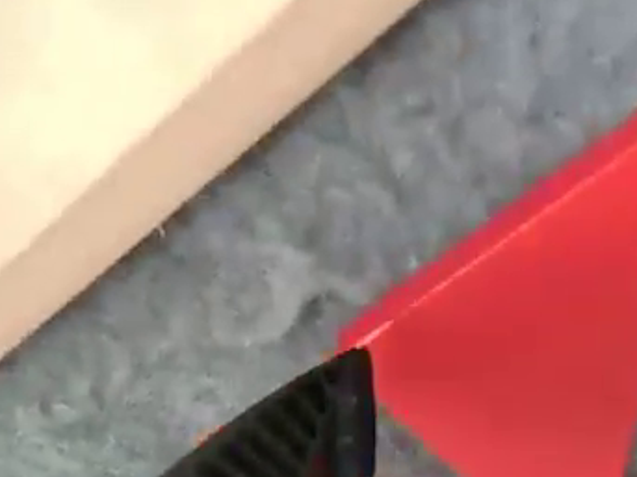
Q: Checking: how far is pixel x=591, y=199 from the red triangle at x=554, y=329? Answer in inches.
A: I get 0.9 in.
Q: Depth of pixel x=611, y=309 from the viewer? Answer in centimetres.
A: 12.3 cm, roughly.
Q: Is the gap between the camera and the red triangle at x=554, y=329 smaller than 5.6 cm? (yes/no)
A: no
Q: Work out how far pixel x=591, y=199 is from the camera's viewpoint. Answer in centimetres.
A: The camera is 11.5 cm from pixel x=591, y=199.
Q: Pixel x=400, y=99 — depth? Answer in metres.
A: It's about 0.123 m away.
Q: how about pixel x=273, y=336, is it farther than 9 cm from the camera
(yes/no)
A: yes
